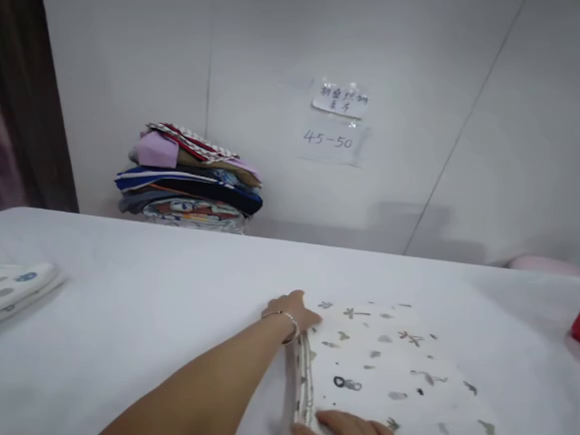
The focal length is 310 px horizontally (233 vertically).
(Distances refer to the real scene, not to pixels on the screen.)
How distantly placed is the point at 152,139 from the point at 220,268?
0.673m

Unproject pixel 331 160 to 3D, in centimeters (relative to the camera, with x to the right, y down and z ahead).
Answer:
(17.5, -31.3, 136.1)

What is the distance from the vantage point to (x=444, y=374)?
0.386 m

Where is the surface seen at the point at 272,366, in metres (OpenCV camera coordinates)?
(-0.024, 0.274, 0.397)

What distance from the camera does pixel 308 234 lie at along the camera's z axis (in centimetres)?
153.7

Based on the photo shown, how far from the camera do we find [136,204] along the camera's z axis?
103.4 centimetres

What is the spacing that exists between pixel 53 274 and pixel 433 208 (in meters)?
1.487

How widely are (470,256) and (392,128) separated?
3.331 ft

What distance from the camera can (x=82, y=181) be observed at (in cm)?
127.9

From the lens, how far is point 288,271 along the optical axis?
64.8 cm

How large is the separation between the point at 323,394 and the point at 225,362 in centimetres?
15.9

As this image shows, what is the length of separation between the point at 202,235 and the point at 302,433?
2.015 feet

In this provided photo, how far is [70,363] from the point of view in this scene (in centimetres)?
36.0

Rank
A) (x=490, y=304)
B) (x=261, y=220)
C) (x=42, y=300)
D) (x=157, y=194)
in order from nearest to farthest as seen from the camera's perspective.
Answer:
1. (x=42, y=300)
2. (x=490, y=304)
3. (x=157, y=194)
4. (x=261, y=220)

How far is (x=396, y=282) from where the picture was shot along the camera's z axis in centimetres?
65.8

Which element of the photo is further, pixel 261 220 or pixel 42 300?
pixel 261 220

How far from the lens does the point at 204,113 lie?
3.977ft

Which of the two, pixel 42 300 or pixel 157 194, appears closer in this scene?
pixel 42 300

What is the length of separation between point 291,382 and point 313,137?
116.8 centimetres

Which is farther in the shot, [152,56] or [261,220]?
[261,220]

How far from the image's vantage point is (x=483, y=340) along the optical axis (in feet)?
1.628

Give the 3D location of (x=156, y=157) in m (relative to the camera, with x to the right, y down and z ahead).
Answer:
(-0.410, -0.237, 0.999)

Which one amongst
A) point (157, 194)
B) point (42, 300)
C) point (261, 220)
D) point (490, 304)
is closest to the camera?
point (42, 300)
